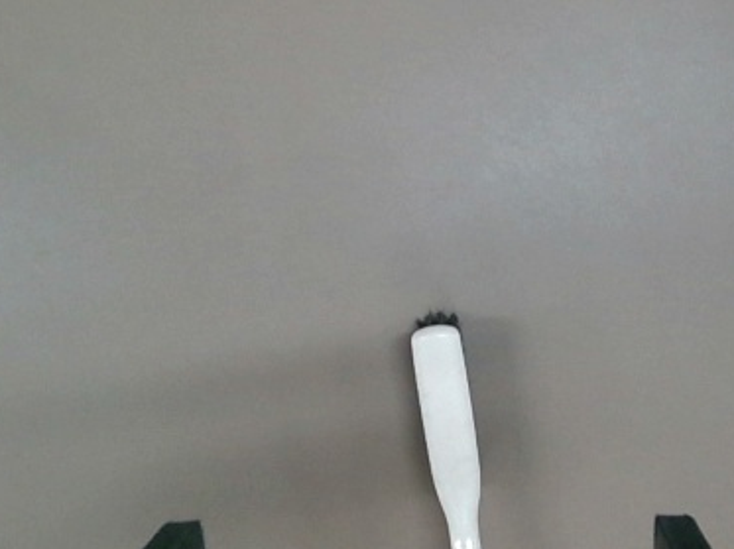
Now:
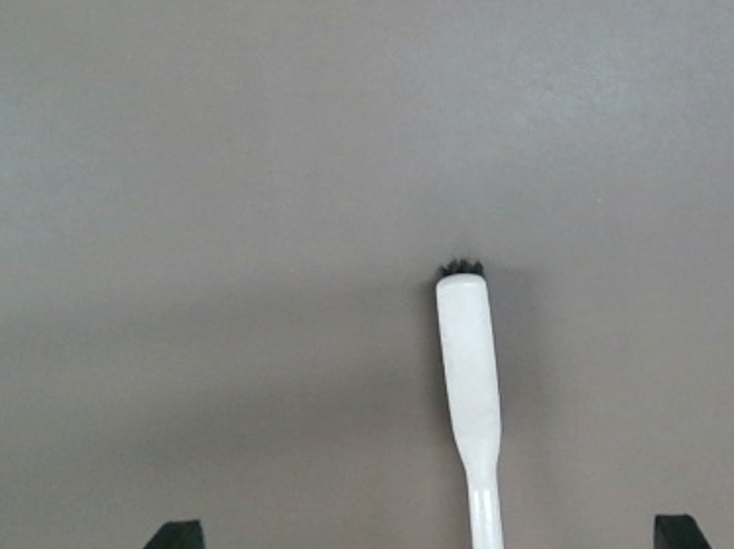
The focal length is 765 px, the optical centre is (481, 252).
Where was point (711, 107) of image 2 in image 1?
[671, 155]
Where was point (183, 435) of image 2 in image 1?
[169, 495]
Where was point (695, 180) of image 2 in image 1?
[660, 225]
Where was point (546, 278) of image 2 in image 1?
[519, 326]
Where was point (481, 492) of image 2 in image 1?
[463, 542]
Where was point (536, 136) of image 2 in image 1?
[504, 190]
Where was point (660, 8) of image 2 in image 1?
[616, 64]
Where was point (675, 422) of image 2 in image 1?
[655, 464]
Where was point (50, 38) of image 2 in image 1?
[38, 114]
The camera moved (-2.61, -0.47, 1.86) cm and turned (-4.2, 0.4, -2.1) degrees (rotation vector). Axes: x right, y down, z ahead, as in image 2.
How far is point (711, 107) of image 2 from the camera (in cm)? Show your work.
Match in image 1: (671, 155)
Lens distortion: small
With the camera's turn undone = (671, 155) rotated by (4.2, -0.4, 2.1) degrees = (672, 105)
Shift in x = 672 - 711 = -39 px
Pixels from centre = 672 - 481 = 191 px
Depth = (focal length · move right - pixels from centre · move ahead) / shift = (765 · (-2.61) - 191 · 1.86) / (-39) = (-1996.65 - 355.26) / (-39) = -2351.91 / (-39) = 60.3 cm
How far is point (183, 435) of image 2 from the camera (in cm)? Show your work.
Match in image 1: (169, 495)
Lens distortion: small
With the camera's turn undone = (169, 495) rotated by (4.2, -0.4, 2.1) degrees = (161, 424)
Shift in x = 161 - 183 = -22 px
Pixels from centre = 161 - 481 = -320 px
Depth = (focal length · move right - pixels from centre · move ahead) / shift = (765 · (-2.61) - (-320) · 1.86) / (-22) = (-1996.65 - (-595.2)) / (-22) = -1401.45 / (-22) = 63.7 cm
